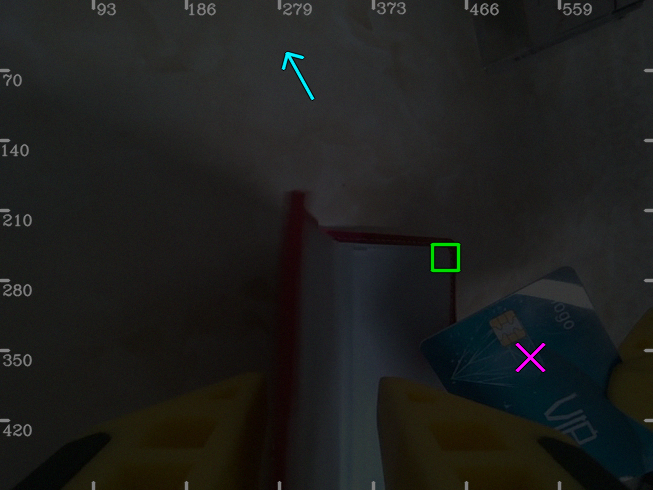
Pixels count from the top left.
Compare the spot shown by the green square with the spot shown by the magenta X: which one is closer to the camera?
spot shown by the magenta X

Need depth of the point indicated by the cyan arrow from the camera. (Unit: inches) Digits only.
5.4

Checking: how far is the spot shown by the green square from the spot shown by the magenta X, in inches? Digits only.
2.1

